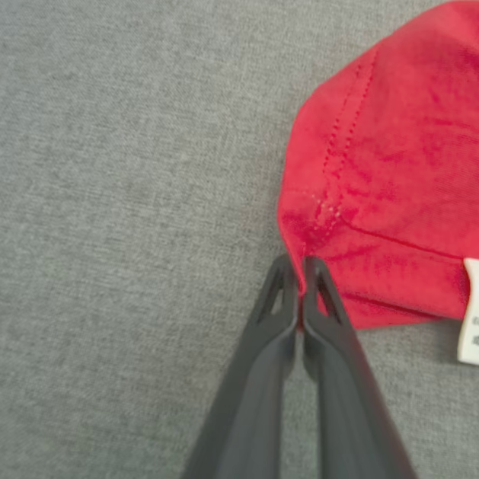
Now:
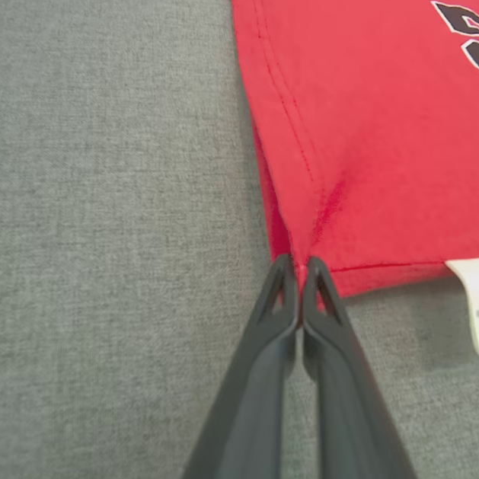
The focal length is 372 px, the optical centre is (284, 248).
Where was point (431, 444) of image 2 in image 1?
out of view
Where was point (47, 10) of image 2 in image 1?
out of view
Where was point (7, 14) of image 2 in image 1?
out of view
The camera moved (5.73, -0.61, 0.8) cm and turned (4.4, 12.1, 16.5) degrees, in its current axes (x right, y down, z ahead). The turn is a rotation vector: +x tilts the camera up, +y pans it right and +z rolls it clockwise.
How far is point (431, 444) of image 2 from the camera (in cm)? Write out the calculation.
Match in image 1: out of view, so can't triangulate
Depth ≈ 11.5 cm
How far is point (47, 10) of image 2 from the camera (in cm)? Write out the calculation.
Match in image 1: out of view, so can't triangulate
Depth ≈ 16.8 cm
